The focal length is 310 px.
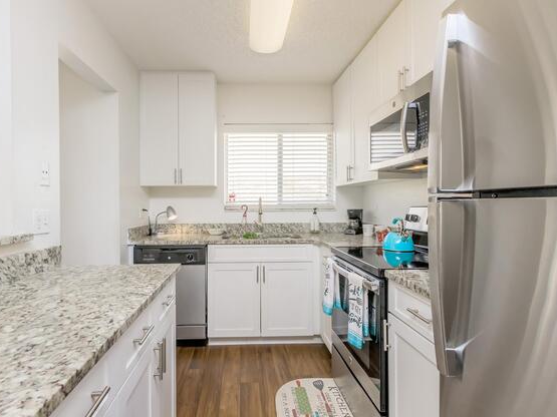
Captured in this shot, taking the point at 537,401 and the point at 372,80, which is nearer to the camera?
the point at 537,401

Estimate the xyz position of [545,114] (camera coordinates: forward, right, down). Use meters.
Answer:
(0.52, 0.43, -0.15)

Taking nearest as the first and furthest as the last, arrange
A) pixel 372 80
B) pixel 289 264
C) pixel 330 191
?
1. pixel 372 80
2. pixel 289 264
3. pixel 330 191

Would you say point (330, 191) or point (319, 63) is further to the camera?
point (330, 191)

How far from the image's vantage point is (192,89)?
291 centimetres

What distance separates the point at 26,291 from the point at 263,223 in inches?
92.4

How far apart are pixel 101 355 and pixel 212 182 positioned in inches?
94.7

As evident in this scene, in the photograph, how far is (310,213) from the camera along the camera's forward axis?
3.35 m

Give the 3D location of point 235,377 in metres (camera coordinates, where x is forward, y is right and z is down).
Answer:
(2.18, -0.31, 1.21)

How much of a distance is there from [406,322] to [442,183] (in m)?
0.75

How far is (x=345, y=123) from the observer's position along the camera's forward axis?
290cm

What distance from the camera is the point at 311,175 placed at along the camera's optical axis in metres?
3.38

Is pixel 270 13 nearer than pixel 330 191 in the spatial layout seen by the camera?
Yes

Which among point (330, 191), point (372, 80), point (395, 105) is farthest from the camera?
point (330, 191)

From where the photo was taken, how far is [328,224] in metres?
3.32

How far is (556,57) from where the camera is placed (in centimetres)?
50

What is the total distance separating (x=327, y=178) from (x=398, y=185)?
3.03 feet

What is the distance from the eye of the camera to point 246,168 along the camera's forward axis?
3329 mm

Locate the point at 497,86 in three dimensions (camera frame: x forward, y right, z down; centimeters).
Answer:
(60, 41, -23)

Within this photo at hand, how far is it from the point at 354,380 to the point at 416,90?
1565 mm

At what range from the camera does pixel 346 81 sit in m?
2.86

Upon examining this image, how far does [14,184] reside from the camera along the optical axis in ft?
4.20

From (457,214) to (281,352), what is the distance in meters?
2.27
